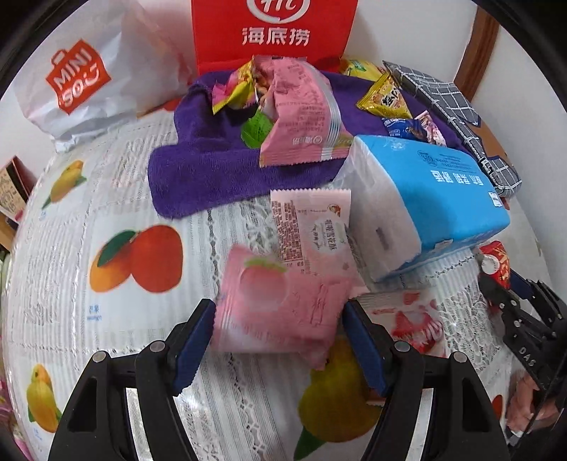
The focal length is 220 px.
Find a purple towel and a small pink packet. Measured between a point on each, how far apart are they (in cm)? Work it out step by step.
Purple towel: pixel (209, 170), depth: about 12.9 cm
Small pink packet: pixel (270, 307), depth: about 10.0 cm
Offset in the image plane: about 8.8 cm
Depth offset = 12.9 - 10.0 = 2.9 cm
Total distance = sqrt(offset in the image plane^2 + depth offset^2) = sqrt(8.8^2 + 2.9^2) = 9.3 cm
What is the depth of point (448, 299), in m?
0.13
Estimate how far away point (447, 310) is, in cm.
12.9
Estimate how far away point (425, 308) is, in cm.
11.3
